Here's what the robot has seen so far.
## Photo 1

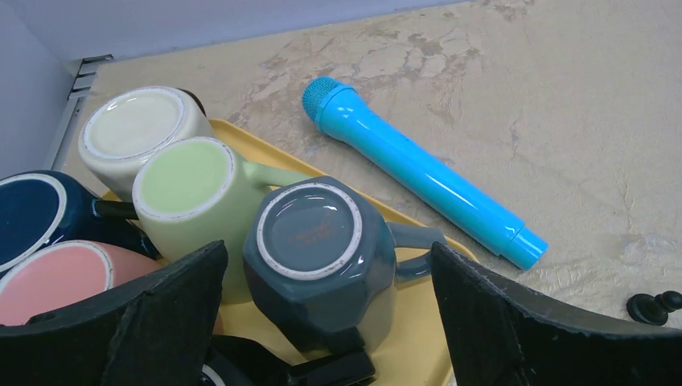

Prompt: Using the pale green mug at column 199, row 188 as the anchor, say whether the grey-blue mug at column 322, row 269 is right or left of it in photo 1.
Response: Right.

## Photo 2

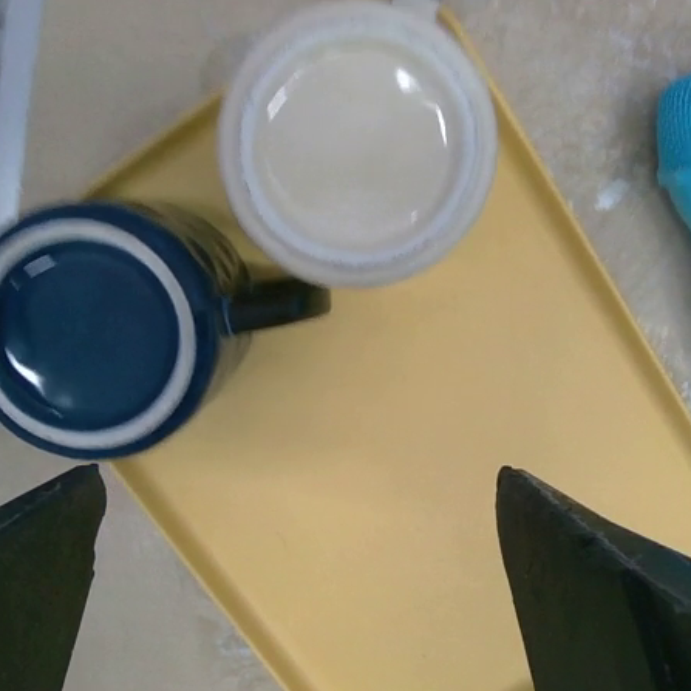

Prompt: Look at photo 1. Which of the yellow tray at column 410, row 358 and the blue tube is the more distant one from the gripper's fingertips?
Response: The blue tube.

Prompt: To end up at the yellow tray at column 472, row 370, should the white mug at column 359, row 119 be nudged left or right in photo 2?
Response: Right.

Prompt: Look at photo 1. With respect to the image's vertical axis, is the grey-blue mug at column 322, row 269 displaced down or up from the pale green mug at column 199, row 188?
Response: Down.

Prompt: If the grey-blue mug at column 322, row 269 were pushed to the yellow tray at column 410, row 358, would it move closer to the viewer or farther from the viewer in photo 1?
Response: Farther.

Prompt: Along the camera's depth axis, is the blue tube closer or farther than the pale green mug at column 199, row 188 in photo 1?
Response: Farther.

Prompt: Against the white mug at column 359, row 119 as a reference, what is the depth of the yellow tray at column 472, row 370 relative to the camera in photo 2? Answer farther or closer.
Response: Farther.

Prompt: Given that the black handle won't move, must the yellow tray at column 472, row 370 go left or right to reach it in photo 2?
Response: Left.

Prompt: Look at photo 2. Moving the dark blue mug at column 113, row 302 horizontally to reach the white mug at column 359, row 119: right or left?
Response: Right.

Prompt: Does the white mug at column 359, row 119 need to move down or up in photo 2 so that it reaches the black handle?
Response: Down.

